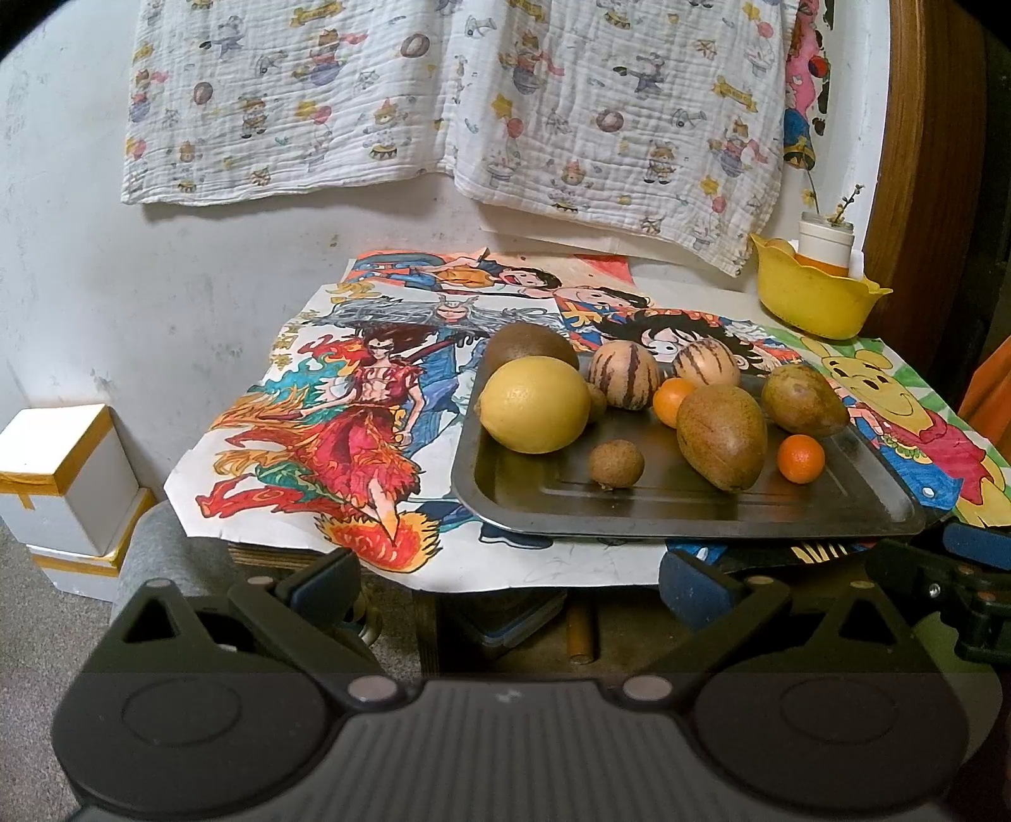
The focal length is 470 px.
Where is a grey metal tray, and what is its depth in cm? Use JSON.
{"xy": [549, 495], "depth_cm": 24.9}
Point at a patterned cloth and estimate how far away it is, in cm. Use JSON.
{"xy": [630, 115], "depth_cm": 49.7}
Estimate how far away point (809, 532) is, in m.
0.22
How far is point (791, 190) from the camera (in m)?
0.57
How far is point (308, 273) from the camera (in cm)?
61.5
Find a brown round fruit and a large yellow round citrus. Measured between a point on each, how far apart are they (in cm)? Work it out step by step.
Brown round fruit: pixel (616, 460), depth ≈ 24.5 cm
Large yellow round citrus: pixel (535, 403), depth ≈ 24.8 cm
Gap in the image plane ≈ 5.3 cm
Depth gap = 24.8 − 24.5 = 0.3 cm
Distance = √(gap in the image plane² + depth gap²) = √(5.3² + 0.3²) = 5.3 cm
